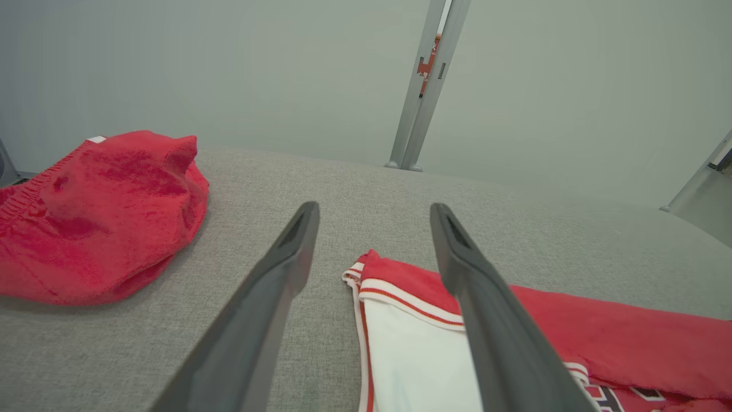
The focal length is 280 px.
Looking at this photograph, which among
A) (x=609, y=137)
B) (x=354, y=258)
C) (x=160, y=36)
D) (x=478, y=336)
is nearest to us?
(x=478, y=336)

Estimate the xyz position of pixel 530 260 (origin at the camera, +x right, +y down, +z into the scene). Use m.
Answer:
(0.173, 0.066, 0.291)

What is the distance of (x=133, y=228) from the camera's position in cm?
17.9

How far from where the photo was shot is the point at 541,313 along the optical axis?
0.229m

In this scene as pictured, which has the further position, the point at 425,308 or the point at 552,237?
the point at 552,237

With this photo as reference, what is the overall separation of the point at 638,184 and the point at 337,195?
106.5 centimetres

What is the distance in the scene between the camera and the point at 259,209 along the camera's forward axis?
0.916 ft

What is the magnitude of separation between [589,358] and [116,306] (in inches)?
13.35

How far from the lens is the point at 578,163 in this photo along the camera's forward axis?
2.632ft

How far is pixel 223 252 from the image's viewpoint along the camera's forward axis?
0.745 ft

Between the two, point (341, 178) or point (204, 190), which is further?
point (341, 178)

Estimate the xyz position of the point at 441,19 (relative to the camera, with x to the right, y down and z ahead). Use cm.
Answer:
(15.6, -37.7, 57.9)

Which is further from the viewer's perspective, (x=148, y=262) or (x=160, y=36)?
(x=160, y=36)

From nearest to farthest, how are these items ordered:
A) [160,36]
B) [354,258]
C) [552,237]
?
[354,258] < [552,237] < [160,36]

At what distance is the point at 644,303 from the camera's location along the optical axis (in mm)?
272

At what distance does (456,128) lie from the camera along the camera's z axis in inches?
28.04

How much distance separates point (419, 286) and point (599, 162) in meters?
0.894

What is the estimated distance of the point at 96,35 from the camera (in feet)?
1.717

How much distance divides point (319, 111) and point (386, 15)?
0.246 meters

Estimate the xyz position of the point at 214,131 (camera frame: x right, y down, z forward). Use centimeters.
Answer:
(-36.7, -15.9, 65.9)

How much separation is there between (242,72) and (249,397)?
67.0 cm

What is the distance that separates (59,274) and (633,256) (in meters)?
0.561

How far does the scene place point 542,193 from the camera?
1.520ft
